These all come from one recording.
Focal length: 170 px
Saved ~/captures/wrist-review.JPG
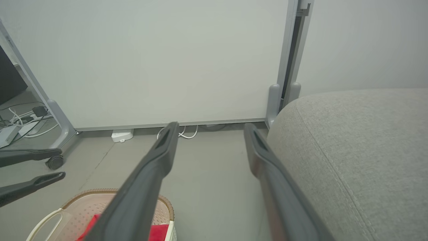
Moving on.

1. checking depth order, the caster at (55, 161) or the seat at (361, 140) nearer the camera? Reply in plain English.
The seat is nearer the lens.
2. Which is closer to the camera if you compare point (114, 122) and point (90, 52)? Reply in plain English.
Point (90, 52) is closest.
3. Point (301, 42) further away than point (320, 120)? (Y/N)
Y.
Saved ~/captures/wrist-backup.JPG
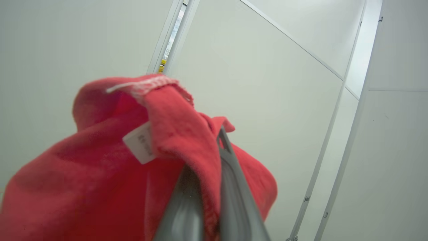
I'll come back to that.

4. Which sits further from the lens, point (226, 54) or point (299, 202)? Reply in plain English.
That would be point (299, 202).
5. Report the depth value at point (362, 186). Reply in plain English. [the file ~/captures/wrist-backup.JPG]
Its depth is about 33.0 inches.
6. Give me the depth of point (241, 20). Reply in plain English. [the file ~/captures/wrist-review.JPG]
About 20.1 inches from the camera.
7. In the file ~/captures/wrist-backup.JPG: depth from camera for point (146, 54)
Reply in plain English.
Somewhere near 20.5 inches.
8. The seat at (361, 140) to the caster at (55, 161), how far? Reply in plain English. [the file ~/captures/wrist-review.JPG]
It comes to 39.7 inches.
